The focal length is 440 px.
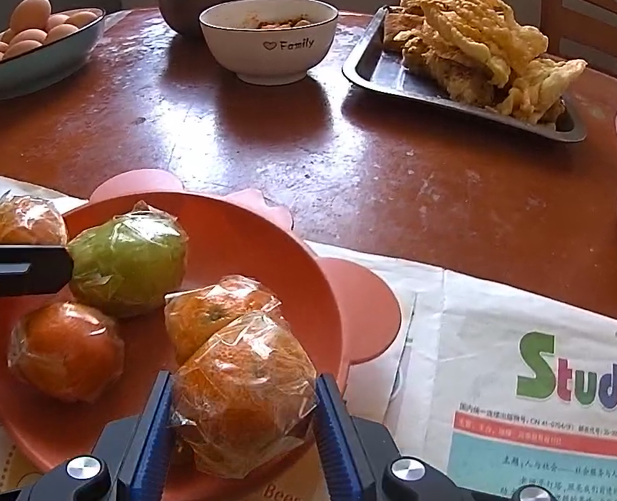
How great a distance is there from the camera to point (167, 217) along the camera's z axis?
173 millimetres

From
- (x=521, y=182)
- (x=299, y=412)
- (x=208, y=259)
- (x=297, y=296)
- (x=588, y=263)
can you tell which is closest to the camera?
(x=299, y=412)

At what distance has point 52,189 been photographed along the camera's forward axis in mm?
247

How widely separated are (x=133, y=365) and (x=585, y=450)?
0.189 metres

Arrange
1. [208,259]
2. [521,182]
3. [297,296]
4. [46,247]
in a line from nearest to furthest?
[46,247] → [297,296] → [208,259] → [521,182]

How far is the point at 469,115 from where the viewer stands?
1.027 feet

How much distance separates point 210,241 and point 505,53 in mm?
279

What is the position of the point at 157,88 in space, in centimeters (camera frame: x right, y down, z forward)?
(-12.8, -14.5, 34.9)

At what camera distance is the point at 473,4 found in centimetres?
30.5

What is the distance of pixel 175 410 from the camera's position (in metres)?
0.099

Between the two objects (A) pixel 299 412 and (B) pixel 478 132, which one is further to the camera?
(B) pixel 478 132

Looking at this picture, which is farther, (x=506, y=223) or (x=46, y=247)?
(x=506, y=223)

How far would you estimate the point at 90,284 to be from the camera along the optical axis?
150mm

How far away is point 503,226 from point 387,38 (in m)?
0.272

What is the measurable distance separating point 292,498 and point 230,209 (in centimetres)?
12.4

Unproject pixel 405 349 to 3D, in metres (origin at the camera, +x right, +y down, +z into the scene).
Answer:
(0.040, 0.040, 0.173)

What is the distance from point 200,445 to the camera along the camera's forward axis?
9.6cm

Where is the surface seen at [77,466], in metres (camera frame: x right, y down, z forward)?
(-0.043, 0.041, 0.067)

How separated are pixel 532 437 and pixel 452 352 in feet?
0.165

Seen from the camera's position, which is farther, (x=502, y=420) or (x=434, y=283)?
(x=434, y=283)

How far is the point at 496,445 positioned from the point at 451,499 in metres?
0.095

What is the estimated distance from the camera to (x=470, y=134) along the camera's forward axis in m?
0.304

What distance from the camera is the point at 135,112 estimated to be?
317 mm
